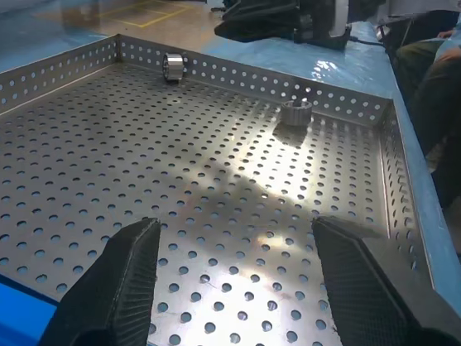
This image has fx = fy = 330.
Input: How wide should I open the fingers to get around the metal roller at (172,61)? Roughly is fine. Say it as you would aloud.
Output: Three centimetres
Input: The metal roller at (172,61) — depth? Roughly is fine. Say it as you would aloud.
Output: Forty-five centimetres
